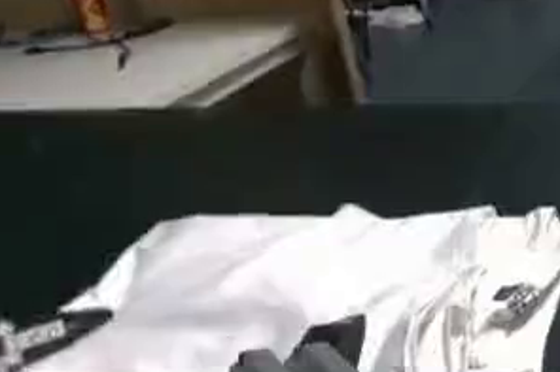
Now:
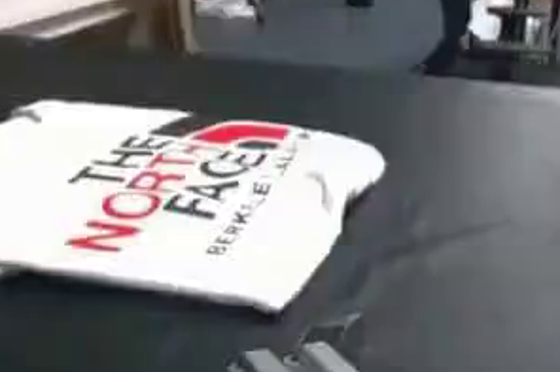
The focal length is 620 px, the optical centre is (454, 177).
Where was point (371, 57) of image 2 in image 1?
[543, 47]
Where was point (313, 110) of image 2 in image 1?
[483, 173]
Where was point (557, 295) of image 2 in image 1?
out of view
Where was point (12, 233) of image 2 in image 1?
out of view
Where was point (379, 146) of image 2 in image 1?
out of view
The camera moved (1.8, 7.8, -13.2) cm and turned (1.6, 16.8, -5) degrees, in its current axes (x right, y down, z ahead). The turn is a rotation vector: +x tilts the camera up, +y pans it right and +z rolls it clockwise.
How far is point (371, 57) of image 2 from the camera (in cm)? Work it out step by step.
In image 1: (543, 47)
Lens distortion: small
Corrected for the turn = (543, 47) rotated by (-1.6, -16.8, 5) degrees = (370, 65)
Shift in y = 65 - 57 = 8 px, too small to triangulate
Depth by eye ~ 410.9 cm
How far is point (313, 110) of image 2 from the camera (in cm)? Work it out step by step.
In image 1: (483, 173)
Lens distortion: small
Corrected for the turn = (483, 173) rotated by (-1.6, -16.8, 5) degrees = (298, 185)
Shift in y = 185 - 110 = 75 px
Pixels from centre = 185 - 177 = 8 px
Depth = (focal length * move down - pixels from centre * move ahead) / shift = (620 * 7.8 - 8 * (-13.2)) / 75 = (4836 - (-105.6)) / 75 = 4941.6 / 75 = 65.9 cm
